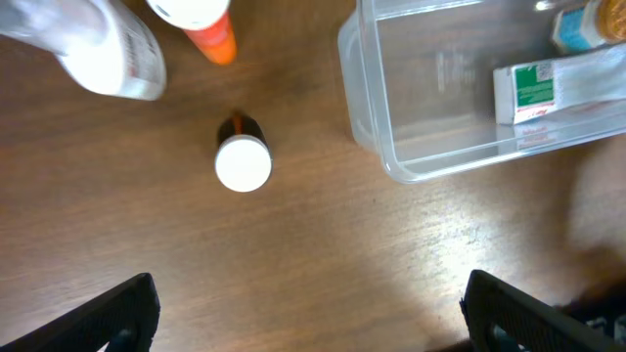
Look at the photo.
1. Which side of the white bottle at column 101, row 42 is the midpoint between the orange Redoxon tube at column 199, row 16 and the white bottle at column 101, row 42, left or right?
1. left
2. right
2
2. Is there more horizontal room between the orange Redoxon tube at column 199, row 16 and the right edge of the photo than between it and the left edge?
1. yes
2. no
1
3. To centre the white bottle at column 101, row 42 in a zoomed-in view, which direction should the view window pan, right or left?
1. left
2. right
1
